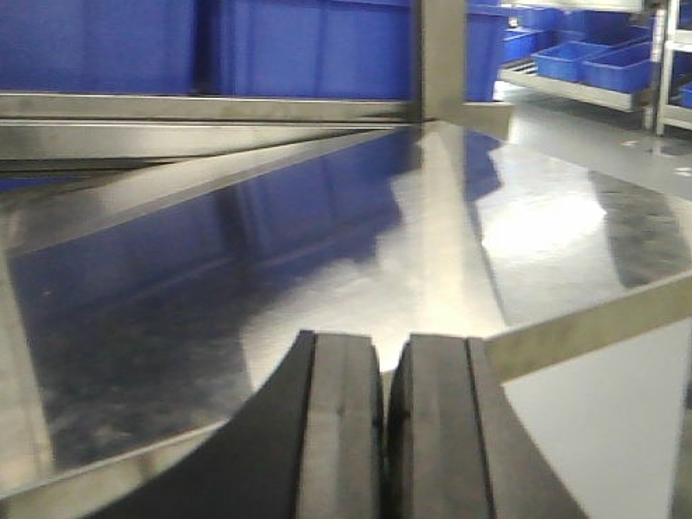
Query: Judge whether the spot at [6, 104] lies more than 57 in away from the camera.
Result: no
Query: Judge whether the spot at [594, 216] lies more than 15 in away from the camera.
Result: yes
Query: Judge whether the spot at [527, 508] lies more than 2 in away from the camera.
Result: yes
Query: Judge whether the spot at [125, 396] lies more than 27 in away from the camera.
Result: no
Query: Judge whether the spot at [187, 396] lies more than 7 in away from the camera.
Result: yes
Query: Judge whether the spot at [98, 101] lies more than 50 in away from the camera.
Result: no
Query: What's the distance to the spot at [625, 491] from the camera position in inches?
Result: 53.3 in
